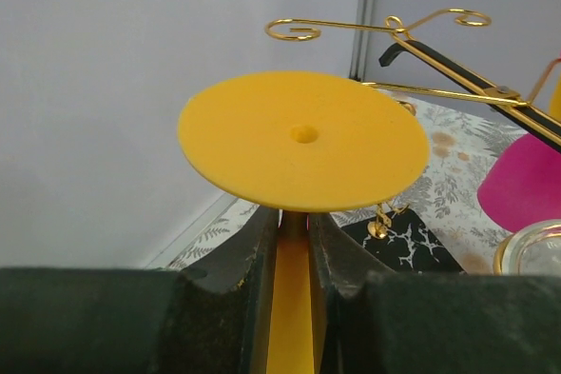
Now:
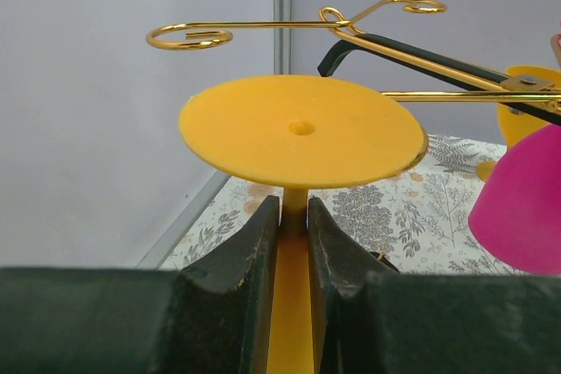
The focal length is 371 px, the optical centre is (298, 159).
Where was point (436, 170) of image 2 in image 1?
[484, 153]
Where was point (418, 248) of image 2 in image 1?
[448, 213]
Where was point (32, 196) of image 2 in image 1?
[175, 126]
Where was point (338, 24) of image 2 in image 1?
[396, 30]
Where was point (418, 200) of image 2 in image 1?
[459, 176]
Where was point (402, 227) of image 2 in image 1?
[439, 195]
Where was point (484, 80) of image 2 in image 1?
[476, 86]
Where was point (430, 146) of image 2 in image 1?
[484, 131]
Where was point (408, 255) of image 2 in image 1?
[438, 216]
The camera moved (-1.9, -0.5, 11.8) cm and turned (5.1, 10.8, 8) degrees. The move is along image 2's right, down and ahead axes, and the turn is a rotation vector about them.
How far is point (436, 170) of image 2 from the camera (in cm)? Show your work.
In image 1: (484, 153)
Lens distortion: small
With the camera's turn undone = (484, 153) rotated by (-5.1, -10.8, -8) degrees = (403, 166)
Shift in x = 403 − 436 = -33 px
Pixels from centre = 403 − 298 = 105 px
Depth = (focal length × move right − pixels from centre × move ahead) / shift = (371 × (-1.9) − 105 × 11.8) / (-33) = (-704.9 − 1239) / (-33) = -1943.9 / (-33) = 58.9 cm
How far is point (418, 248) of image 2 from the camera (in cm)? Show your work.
In image 1: (448, 213)
Lens distortion: small
With the camera's turn undone = (448, 213) rotated by (-5.1, -10.8, -8) degrees = (381, 227)
Shift in x = 381 − 418 = -37 px
Pixels from centre = 381 − 298 = 83 px
Depth = (focal length × move right − pixels from centre × move ahead) / shift = (371 × (-1.9) − 83 × 11.8) / (-37) = (-704.9 − 979.4) / (-37) = -1684.3 / (-37) = 45.5 cm
